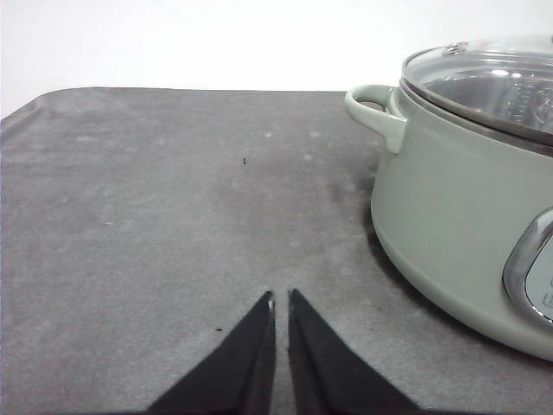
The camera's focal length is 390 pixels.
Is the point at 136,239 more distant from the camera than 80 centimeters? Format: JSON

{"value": false}

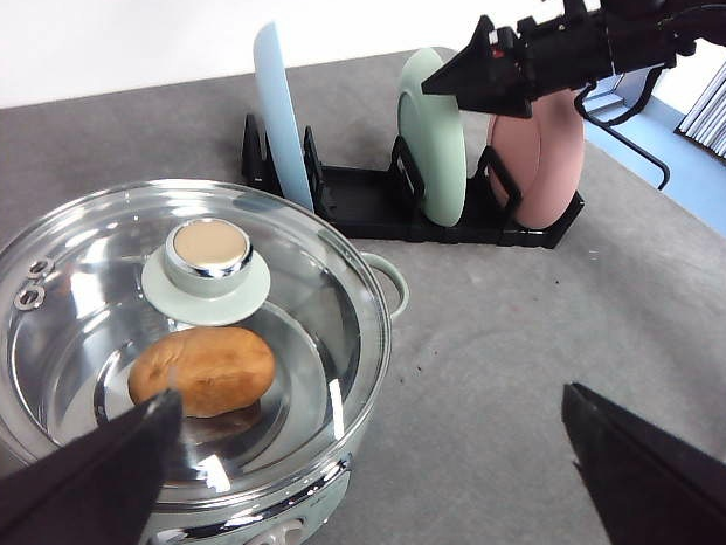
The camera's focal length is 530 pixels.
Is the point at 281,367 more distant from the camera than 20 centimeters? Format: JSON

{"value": true}

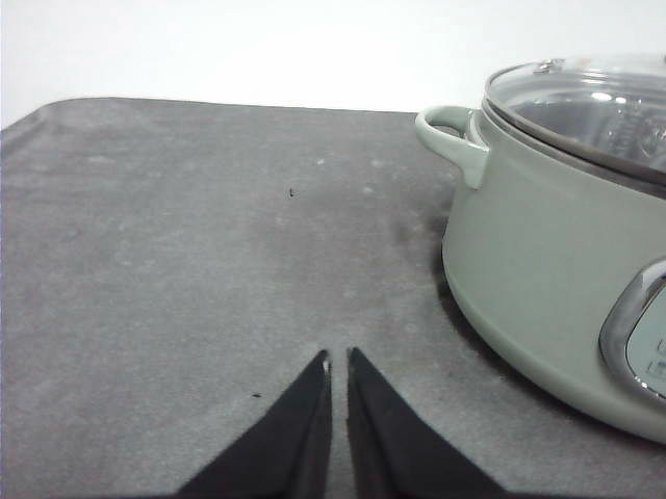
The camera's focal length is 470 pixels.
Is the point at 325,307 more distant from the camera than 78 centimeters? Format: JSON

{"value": false}

